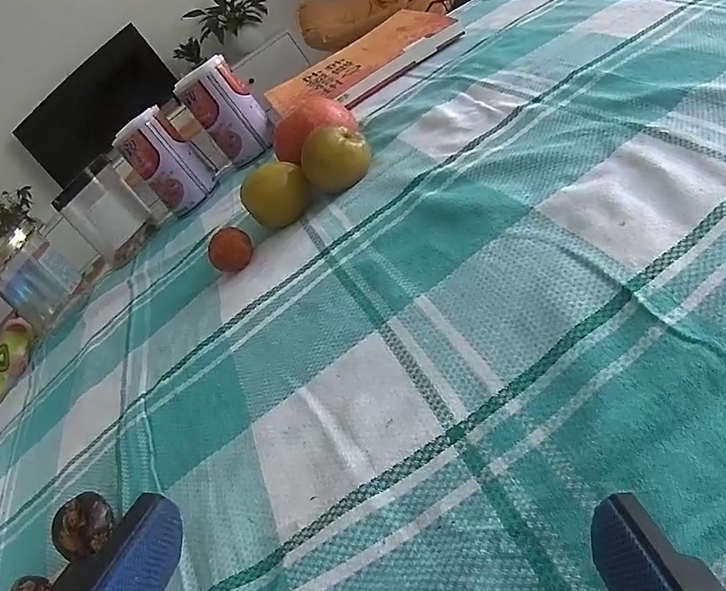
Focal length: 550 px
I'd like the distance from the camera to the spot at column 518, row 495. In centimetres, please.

Somewhere near 15.5 cm.

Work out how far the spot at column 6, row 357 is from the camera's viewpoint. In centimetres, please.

55.8 cm.

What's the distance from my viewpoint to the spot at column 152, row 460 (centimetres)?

Maybe 28.0 cm.

